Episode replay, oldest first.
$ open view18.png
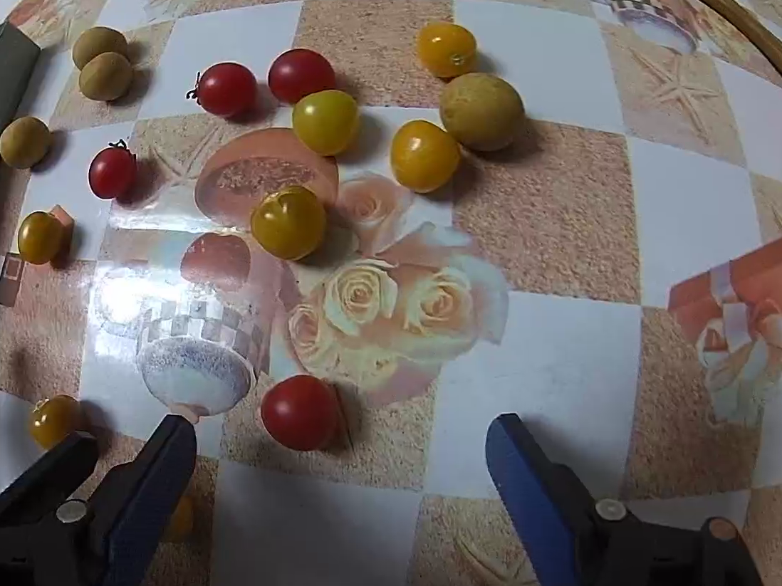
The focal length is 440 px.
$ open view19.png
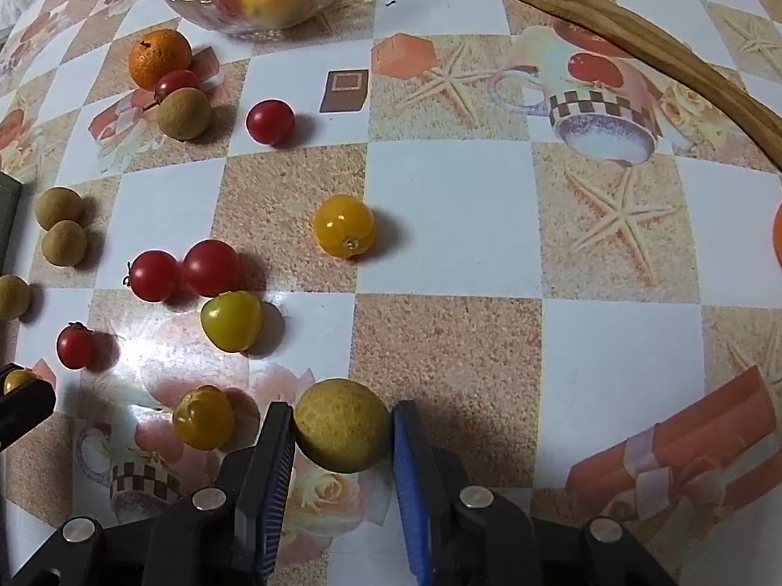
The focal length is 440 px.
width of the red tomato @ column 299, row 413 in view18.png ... 2.1cm.
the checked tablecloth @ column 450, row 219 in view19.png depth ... 15.3cm.
